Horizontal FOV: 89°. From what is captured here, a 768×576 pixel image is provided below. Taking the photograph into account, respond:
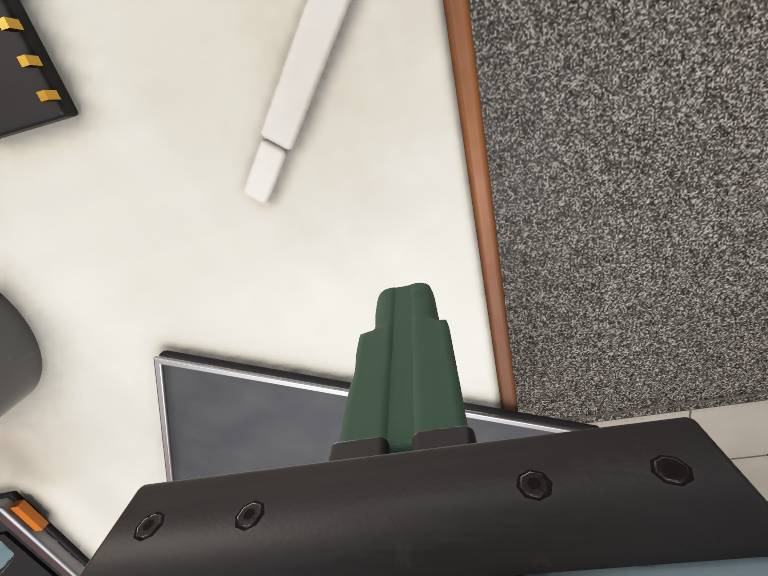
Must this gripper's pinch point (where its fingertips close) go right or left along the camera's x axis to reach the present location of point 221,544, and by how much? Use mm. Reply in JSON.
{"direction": "left", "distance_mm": 35}

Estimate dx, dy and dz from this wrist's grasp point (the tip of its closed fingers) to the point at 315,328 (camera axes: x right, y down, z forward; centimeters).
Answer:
(-6.5, 2.1, 15.9)

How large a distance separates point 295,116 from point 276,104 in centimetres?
1.3

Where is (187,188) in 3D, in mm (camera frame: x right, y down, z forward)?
(-134, -68, 268)

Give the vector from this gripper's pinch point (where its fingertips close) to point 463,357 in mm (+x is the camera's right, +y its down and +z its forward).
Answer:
(54, 45, 164)

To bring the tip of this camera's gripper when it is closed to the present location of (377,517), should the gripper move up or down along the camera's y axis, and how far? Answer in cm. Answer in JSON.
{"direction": "down", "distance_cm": 2.2}

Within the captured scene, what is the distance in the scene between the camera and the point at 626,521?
4.8 centimetres

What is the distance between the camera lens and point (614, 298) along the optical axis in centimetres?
109.3

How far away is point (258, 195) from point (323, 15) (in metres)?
0.111

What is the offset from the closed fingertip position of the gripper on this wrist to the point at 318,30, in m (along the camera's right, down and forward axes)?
(-0.047, -0.154, 0.064)

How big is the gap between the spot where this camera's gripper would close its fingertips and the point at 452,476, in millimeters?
95

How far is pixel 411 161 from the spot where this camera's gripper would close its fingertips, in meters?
0.136

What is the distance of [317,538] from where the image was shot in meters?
0.055

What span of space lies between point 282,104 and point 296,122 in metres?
0.012

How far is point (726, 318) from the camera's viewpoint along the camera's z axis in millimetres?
1102

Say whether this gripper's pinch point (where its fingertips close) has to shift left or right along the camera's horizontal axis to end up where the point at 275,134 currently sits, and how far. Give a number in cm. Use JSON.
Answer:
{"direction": "left", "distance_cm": 7.8}

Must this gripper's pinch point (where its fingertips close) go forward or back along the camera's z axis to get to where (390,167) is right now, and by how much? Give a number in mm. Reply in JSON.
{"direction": "forward", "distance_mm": 101}

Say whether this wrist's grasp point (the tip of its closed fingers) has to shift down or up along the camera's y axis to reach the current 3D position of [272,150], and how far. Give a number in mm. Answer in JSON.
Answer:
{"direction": "up", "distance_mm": 98}

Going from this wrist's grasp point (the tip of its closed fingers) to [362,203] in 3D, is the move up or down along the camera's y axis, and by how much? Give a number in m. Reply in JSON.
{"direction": "up", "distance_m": 0.069}

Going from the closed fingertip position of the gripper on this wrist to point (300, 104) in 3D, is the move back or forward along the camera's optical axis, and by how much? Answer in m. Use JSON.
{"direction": "forward", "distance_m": 0.080}
